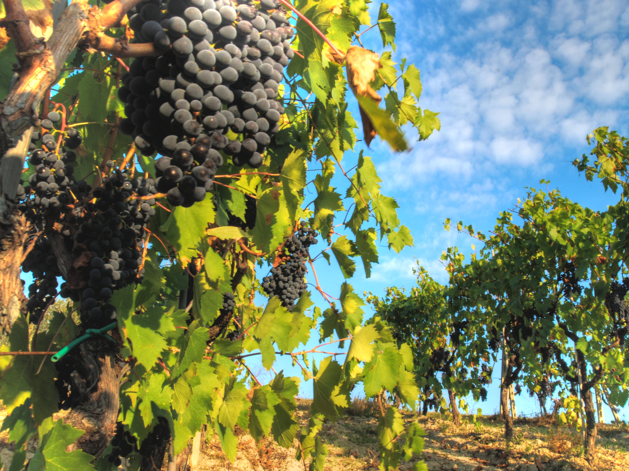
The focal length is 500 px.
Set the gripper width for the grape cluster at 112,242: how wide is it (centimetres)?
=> roughly 8.9 cm
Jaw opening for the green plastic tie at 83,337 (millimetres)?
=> roughly 5 mm
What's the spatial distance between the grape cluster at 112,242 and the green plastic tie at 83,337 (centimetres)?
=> roughly 12.8 cm
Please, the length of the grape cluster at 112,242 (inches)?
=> roughly 8.3 in
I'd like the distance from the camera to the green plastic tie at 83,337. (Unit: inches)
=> roughly 25.0 in
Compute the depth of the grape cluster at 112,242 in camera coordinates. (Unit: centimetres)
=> roughly 64.3 cm
